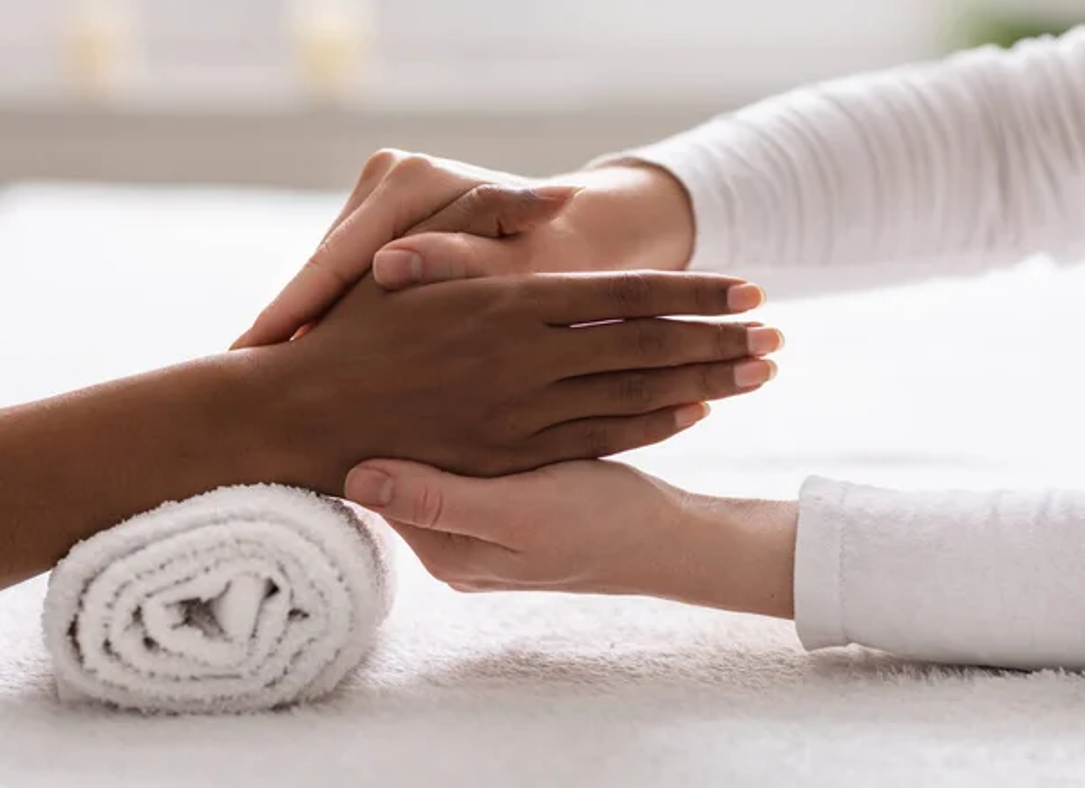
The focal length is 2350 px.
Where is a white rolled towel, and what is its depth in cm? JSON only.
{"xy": [221, 604], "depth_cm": 79.6}
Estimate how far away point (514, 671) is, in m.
0.822
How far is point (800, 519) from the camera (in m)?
0.833
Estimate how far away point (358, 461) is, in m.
0.852
